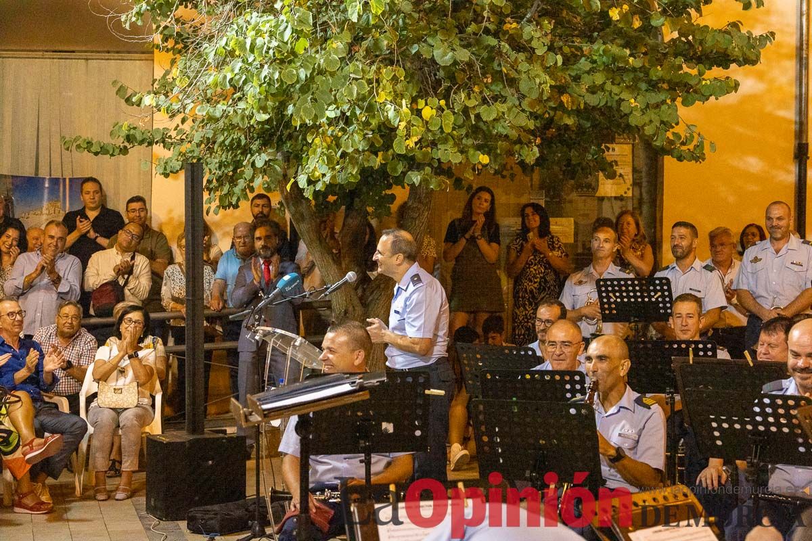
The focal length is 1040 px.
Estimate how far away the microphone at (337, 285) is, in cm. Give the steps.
Opposite edges: (320, 295), (357, 276)
True span across the line of sight ≈ 24.3 cm
Span in pixels = √((357 − 320)² + (295 − 276)²) = 42 px
Depth = focal length × true span / span in pixels = 1040 × 24.3 / 42 = 601.7 cm
